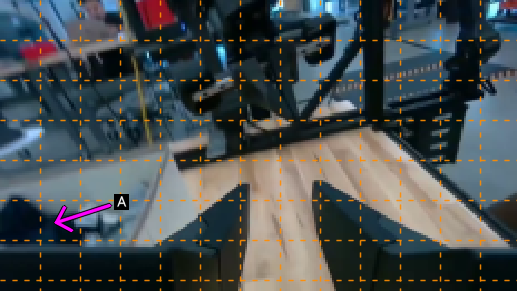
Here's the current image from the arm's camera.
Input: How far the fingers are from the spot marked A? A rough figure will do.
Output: I'd put it at 40 cm.
